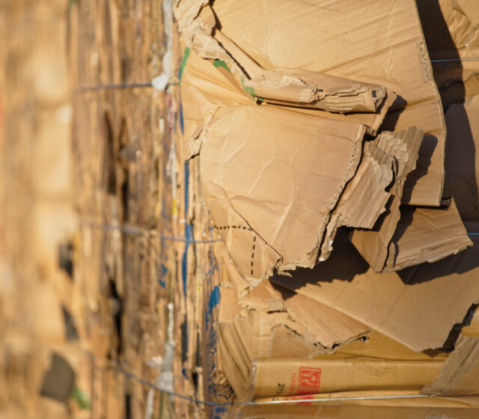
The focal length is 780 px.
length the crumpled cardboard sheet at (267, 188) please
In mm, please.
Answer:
345
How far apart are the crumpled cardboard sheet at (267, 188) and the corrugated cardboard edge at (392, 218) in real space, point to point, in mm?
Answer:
182
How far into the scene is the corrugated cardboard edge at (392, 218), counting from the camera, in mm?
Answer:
1108
